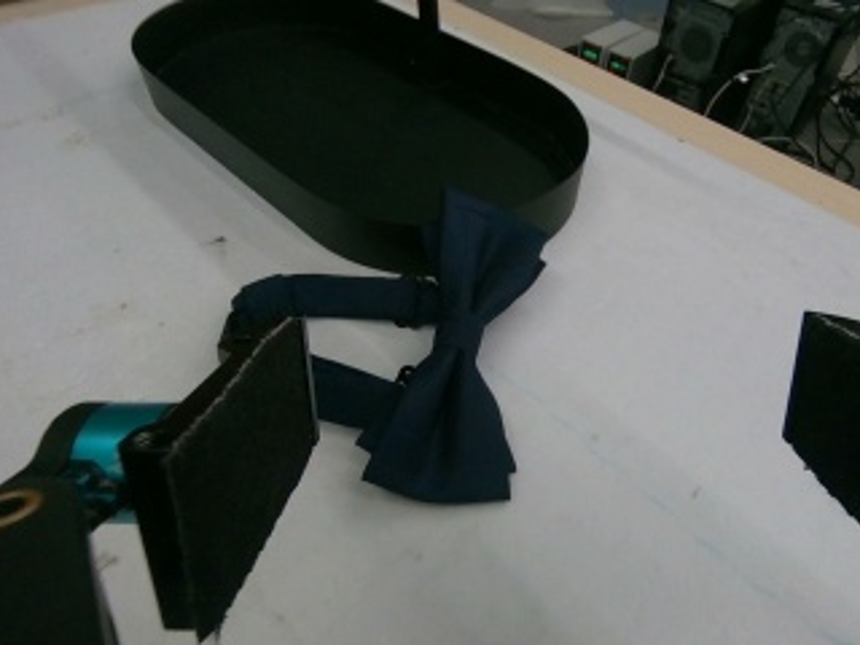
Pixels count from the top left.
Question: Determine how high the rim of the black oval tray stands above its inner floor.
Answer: 29 millimetres

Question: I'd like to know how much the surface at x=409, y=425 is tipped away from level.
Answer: 29 deg

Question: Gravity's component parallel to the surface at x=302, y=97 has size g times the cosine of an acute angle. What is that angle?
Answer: 89 deg

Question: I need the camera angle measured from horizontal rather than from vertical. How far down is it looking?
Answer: 48 deg

